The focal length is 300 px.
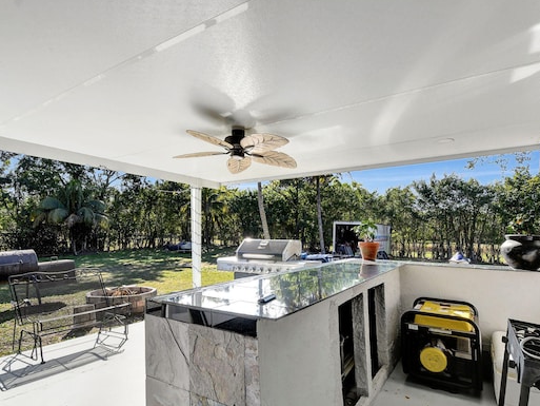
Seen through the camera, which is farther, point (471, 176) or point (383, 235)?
point (471, 176)

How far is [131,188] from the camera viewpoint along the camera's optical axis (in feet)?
44.1

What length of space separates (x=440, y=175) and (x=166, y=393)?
9.71 m

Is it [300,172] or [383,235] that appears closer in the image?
[300,172]

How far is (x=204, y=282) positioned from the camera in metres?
8.08

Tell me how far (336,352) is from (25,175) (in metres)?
13.9

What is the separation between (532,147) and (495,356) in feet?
8.15

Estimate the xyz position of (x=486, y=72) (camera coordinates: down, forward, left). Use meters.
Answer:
(-0.76, 1.71, -1.27)

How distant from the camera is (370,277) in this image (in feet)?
6.96

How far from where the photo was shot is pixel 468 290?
2583 millimetres

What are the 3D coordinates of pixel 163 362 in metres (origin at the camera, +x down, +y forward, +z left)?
(0.76, 1.41, 0.51)

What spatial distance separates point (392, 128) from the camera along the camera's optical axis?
2753 millimetres

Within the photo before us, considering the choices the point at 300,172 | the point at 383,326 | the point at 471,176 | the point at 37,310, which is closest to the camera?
the point at 383,326

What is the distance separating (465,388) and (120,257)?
1252 centimetres

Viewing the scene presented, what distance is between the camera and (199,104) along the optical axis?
7.34ft

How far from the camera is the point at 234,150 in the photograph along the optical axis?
2.76m

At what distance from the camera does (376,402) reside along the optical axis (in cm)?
201

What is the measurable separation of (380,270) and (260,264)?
74.4 inches

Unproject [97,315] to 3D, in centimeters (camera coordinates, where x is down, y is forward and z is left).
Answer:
(130, 343, 199)

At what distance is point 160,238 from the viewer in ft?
45.7

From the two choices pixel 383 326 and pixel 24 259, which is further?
pixel 24 259

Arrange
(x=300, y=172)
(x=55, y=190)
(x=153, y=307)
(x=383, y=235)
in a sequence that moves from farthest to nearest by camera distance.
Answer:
(x=55, y=190) → (x=383, y=235) → (x=300, y=172) → (x=153, y=307)

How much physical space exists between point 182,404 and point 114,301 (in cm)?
380
